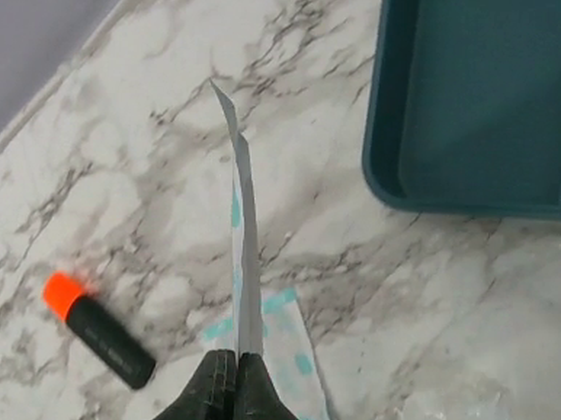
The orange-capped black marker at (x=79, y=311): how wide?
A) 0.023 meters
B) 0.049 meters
A
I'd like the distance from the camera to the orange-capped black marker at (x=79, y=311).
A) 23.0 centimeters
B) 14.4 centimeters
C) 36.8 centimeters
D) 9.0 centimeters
C
